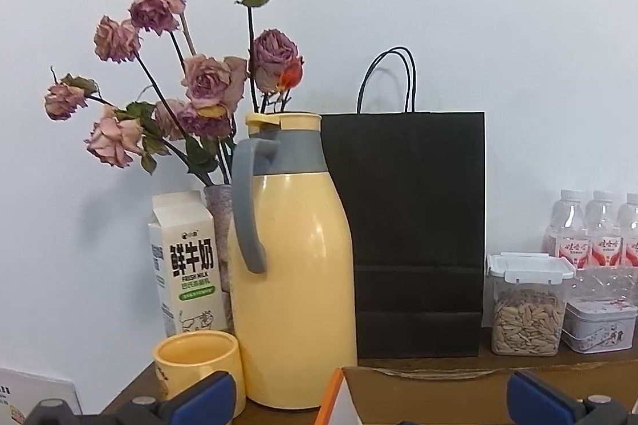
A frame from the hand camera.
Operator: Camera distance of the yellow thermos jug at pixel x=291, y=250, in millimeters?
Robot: about 408 millimeters
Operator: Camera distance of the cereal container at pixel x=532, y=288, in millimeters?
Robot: about 536 millimeters
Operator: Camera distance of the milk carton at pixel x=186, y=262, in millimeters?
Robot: about 496 millimeters
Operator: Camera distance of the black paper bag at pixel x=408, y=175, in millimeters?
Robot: about 536 millimeters
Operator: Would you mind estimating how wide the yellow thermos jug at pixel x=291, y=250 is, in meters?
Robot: about 0.130 meters
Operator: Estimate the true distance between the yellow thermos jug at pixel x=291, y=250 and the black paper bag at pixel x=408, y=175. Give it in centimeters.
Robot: about 20.5 centimeters
